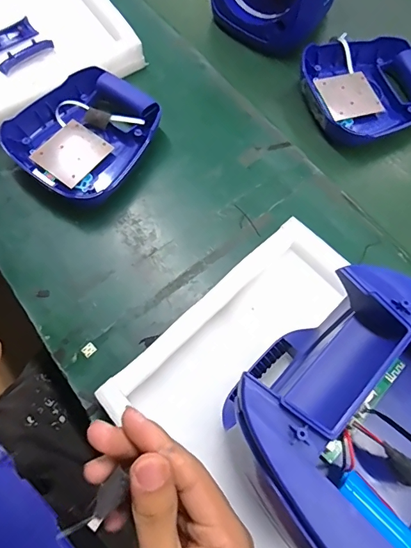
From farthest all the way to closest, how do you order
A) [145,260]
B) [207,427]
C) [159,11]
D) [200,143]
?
1. [159,11]
2. [200,143]
3. [145,260]
4. [207,427]

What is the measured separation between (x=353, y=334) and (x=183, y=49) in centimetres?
52.2

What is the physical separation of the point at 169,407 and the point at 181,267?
15.6cm

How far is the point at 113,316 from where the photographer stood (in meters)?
0.477

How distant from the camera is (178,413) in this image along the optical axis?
440mm

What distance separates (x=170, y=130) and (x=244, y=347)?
30.8 cm

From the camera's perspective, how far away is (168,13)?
625 mm

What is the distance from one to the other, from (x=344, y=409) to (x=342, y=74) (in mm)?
546

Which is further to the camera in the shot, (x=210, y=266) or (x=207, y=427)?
(x=210, y=266)

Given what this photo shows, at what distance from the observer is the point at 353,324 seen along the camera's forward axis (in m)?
0.276

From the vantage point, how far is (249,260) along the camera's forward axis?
0.466 metres

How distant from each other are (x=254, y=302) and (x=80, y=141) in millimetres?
299

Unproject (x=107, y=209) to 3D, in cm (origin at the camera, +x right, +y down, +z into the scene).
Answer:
(-12.3, -8.2, 52.0)

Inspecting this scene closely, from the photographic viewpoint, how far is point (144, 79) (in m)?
0.592

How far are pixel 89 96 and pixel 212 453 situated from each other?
45.9 centimetres

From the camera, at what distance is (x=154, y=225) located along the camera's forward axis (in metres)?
0.518

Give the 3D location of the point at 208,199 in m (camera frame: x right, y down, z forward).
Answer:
(0.003, -0.097, 0.534)

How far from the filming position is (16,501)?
0.223 meters

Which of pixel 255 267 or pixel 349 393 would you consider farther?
pixel 255 267

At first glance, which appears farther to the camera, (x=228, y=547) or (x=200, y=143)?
(x=200, y=143)

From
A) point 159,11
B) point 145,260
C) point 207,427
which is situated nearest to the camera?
point 207,427

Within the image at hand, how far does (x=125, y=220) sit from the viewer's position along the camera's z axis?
518mm

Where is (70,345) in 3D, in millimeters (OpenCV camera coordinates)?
(-148, 76, 464)
